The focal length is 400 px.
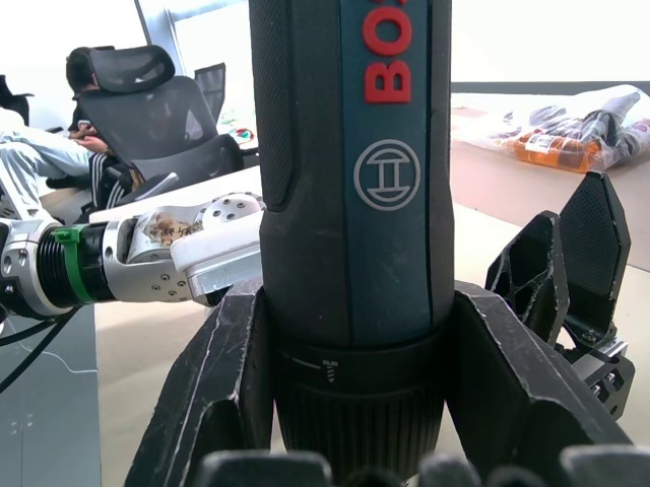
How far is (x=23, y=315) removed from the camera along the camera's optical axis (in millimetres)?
274

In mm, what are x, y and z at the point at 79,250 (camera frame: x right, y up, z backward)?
(-165, -6, -265)

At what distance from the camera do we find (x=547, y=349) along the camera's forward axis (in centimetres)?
6.2

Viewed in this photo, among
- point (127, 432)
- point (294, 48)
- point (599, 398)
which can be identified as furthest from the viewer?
point (127, 432)

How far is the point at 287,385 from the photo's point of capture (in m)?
0.077

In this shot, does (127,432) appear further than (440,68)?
Yes

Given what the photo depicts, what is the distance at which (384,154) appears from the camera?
6.3 cm

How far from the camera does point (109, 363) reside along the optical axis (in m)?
0.301

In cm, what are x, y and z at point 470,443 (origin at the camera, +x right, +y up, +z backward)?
(2.7, -3.8, -7.3)

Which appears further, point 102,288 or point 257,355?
point 102,288

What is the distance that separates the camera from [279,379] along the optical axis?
0.258ft

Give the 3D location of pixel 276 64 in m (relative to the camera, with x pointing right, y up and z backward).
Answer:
(-0.008, 0.028, -0.063)

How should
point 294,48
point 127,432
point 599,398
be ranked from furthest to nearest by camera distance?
point 127,432 > point 599,398 > point 294,48

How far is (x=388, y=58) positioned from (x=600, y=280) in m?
0.152

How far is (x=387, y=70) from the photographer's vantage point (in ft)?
0.199

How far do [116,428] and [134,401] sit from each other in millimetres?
21

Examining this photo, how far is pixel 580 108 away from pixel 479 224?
0.258 metres

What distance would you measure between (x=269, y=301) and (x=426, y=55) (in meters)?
0.051

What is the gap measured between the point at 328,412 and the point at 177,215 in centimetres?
23.4

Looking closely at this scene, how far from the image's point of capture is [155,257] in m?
0.262

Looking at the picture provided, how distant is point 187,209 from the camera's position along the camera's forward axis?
0.281 m

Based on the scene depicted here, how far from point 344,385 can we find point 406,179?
38 mm

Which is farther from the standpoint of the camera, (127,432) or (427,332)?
(127,432)
